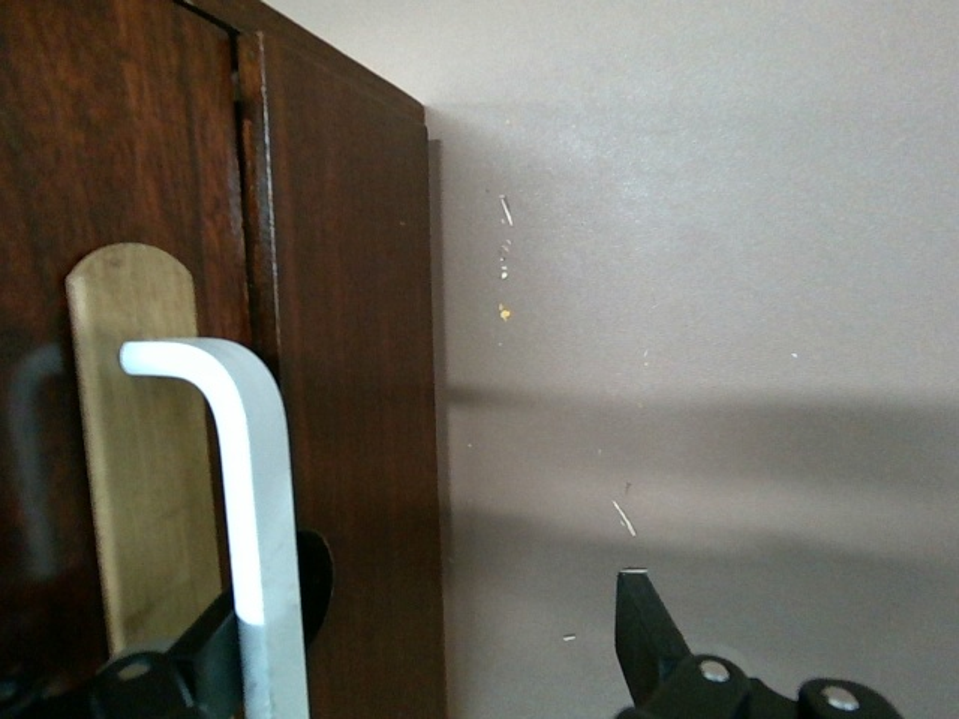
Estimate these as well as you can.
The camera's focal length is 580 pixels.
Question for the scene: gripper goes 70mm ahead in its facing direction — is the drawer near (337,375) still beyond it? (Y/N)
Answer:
N
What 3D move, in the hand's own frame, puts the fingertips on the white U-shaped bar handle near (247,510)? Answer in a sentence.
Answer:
It needs 37mm left, 37mm up and 45mm back.
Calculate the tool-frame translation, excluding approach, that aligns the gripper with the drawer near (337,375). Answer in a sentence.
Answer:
Go 38mm left and 57mm up.
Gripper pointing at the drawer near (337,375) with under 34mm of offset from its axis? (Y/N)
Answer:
N
